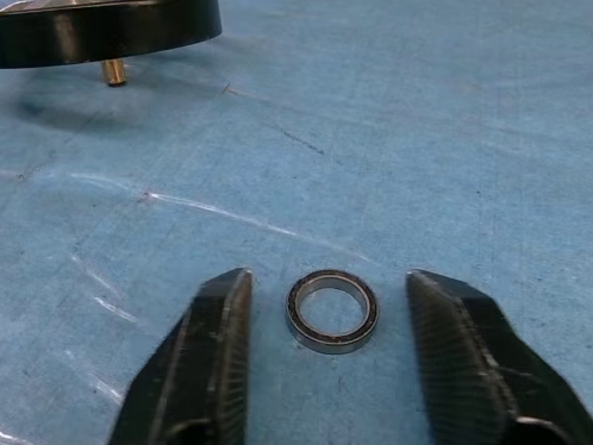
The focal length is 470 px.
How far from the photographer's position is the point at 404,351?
9.9 centimetres

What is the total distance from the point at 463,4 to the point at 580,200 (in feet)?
0.50

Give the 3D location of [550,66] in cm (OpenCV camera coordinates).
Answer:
(10.3, -6.3, 19.7)

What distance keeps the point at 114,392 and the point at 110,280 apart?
3.1 centimetres

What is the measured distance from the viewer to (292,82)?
7.22 inches

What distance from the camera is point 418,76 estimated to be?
0.617 ft

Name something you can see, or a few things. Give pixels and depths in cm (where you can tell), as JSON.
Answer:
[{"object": "rotor", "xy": [92, 25], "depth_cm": 13.7}, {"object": "small metal ring", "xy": [331, 309]}]

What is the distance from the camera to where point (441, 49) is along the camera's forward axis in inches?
8.10

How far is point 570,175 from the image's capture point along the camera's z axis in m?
0.14

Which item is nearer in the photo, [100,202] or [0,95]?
[100,202]

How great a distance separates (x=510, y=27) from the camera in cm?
22.5

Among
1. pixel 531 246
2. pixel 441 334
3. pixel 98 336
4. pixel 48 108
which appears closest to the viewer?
pixel 441 334

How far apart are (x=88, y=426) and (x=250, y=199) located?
0.07m

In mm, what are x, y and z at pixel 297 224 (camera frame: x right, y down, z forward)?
(0, 1, 127)

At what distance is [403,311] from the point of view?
4.11 inches

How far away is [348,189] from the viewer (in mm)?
139

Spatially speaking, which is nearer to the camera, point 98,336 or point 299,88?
point 98,336

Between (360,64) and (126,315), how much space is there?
139 millimetres
